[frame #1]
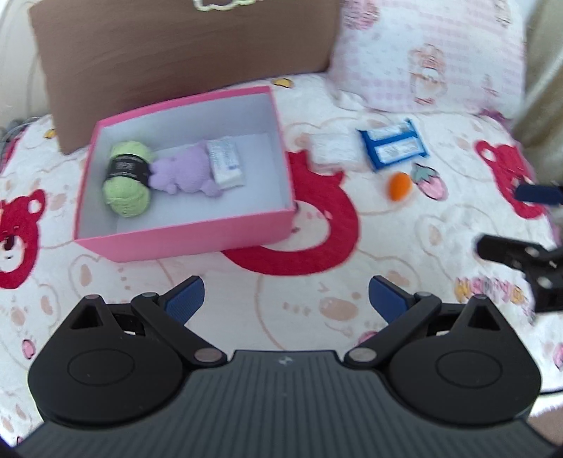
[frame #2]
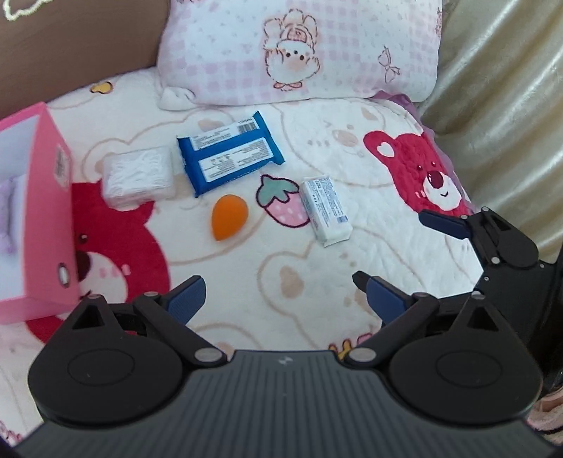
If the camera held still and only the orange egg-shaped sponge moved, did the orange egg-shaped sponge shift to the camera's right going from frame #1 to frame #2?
no
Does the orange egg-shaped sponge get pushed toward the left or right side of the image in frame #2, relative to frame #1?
left
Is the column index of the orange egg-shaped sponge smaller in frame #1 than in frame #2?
no
